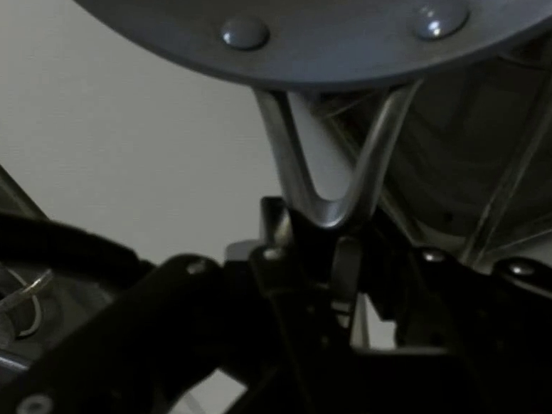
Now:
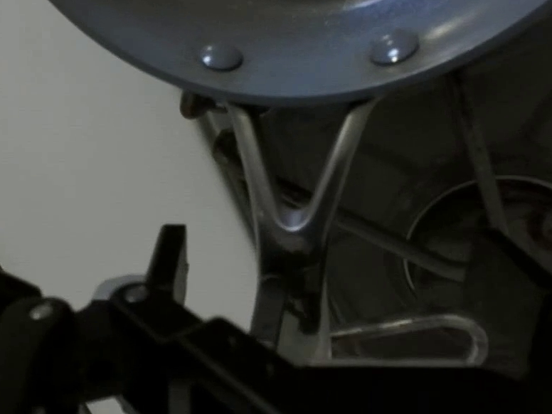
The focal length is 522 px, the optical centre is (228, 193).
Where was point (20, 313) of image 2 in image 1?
on the gripper
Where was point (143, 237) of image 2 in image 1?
[124, 64]
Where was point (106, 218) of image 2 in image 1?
[78, 52]
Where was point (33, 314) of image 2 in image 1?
on the gripper
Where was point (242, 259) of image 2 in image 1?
hidden
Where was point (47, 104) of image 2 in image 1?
out of view
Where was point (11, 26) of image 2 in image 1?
out of view
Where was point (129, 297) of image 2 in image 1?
on the gripper
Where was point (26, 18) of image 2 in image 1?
out of view
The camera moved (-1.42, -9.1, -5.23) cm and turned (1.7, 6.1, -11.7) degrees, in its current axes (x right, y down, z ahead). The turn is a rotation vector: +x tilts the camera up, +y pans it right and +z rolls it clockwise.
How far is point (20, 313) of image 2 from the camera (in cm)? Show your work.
Match in image 1: it moves with the camera, so can't triangulate
Depth by eye ≈ 10.3 cm
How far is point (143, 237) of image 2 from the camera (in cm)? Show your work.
Match in image 1: (124, 64)
Lens distortion: small
Without the rotation = (124, 64) rotated by (-1.7, -6.1, 11.7) degrees = (94, 53)
Parallax in y = 53 - 237 = -184 px
Pixels from centre = 53 - 193 = -140 px
Depth = (focal length * move down - pixels from centre * move ahead) / parallax = (522 * (-9.1) - (-140) * (-5.23)) / (-184) = (-4750.2 - 732.2) / (-184) = -5482.4 / (-184) = 29.8 cm
